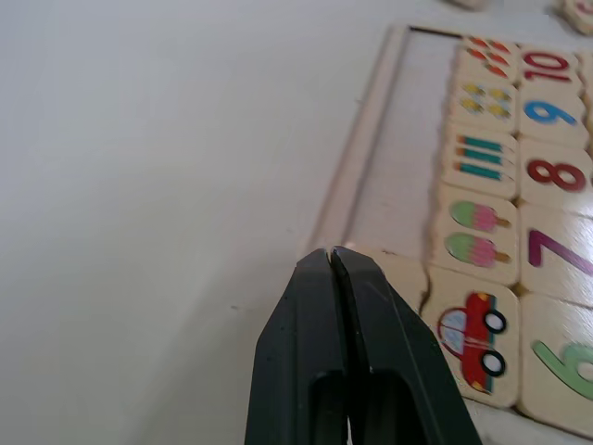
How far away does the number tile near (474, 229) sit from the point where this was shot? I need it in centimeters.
About 12.3 centimeters
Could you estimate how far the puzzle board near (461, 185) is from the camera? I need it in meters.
About 0.134 meters
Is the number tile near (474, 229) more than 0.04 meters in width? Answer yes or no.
No
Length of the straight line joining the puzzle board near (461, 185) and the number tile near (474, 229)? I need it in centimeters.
About 1.9 centimeters
